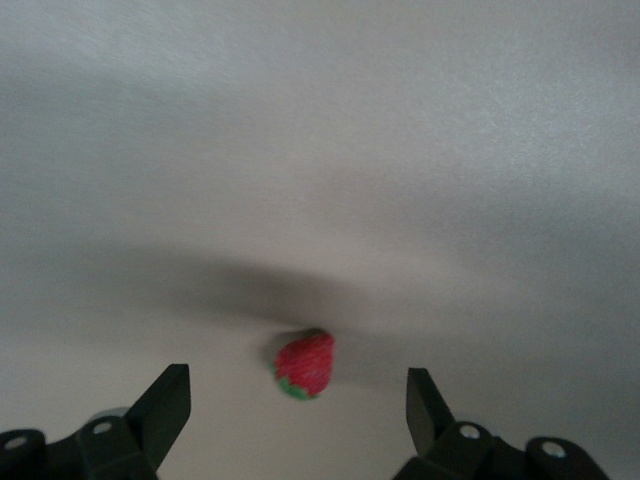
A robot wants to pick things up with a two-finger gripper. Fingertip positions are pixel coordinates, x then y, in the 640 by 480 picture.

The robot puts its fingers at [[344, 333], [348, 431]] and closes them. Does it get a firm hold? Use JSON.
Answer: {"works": false, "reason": "slips"}

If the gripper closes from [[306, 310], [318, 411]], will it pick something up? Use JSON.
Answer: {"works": true}

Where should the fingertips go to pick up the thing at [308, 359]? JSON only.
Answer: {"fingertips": [[233, 350], [372, 380]]}

